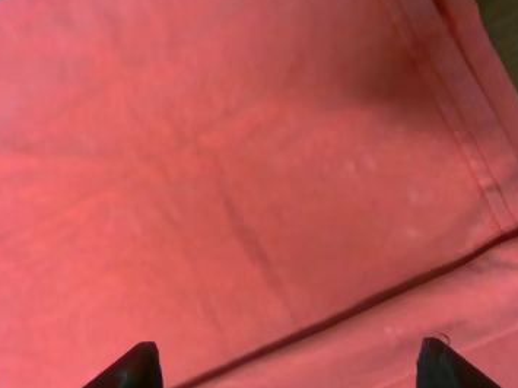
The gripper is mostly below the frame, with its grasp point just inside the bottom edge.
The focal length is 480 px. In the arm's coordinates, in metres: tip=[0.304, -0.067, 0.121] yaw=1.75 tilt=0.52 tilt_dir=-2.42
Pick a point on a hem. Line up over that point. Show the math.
Hem: pixel (509, 180)
Spot straight below the gripper: (367, 285)
Offset right in the picture ~ 0.061 m
Offset up in the picture ~ 0.049 m
Picture right, in the arm's axes = (cos(yaw), sin(yaw)) = (cos(1.75), sin(1.75)) = (-0.178, 0.984)
Picture up, in the arm's axes = (-sin(yaw), cos(yaw)) = (-0.984, -0.178)
Move = offset right * picture right + offset up * picture up = 0.061 * (-0.178, 0.984) + 0.049 * (-0.984, -0.178) = (-0.059, 0.051) m
Target = tip + move = (0.304, -0.067) + (-0.059, 0.051) = (0.245, -0.016) m
Length of the move = sqrt((-0.059)**2 + 0.051**2) = 0.078 m
Already lined up (within 0.02 m)? 0.078 >= 0.02, so no
